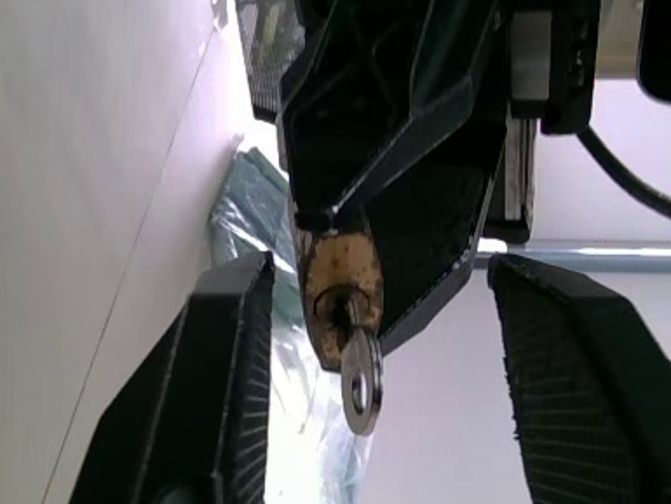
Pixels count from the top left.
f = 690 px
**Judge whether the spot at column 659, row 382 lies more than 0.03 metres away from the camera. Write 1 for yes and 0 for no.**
1

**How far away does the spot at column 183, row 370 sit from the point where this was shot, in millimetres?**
Depth: 70 millimetres.

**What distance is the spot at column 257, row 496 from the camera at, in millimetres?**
I'd say 75 millimetres.

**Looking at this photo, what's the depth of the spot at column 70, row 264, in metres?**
The spot at column 70, row 264 sits about 0.328 metres away.

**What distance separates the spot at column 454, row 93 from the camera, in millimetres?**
Roughly 115 millimetres.

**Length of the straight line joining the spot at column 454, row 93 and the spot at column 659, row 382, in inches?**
It's about 2.3 inches.

